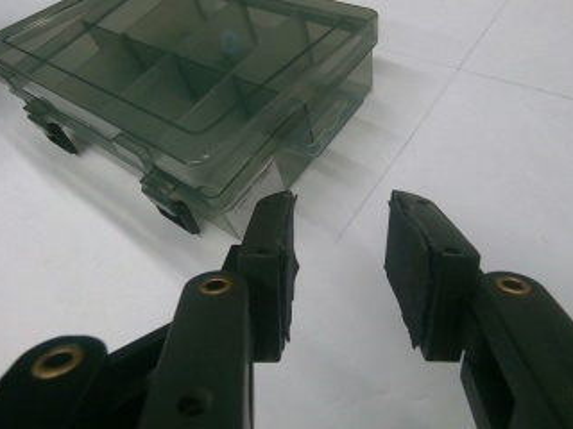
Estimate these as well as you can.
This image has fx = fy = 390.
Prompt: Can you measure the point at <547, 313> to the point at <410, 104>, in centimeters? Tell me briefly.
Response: As the crow flies, the point at <547, 313> to the point at <410, 104> is 18.2 cm.

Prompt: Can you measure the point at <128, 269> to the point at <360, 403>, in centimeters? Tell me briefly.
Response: As the crow flies, the point at <128, 269> to the point at <360, 403> is 13.1 cm.

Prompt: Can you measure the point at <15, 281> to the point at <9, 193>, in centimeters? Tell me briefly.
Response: As the crow flies, the point at <15, 281> to the point at <9, 193> is 6.8 cm.

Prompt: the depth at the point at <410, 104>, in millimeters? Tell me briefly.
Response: The point at <410, 104> sits 221 mm from the camera.

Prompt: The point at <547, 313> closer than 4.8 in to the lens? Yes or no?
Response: yes

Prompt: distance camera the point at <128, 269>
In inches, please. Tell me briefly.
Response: The camera sees the point at <128, 269> at a depth of 8.0 in.

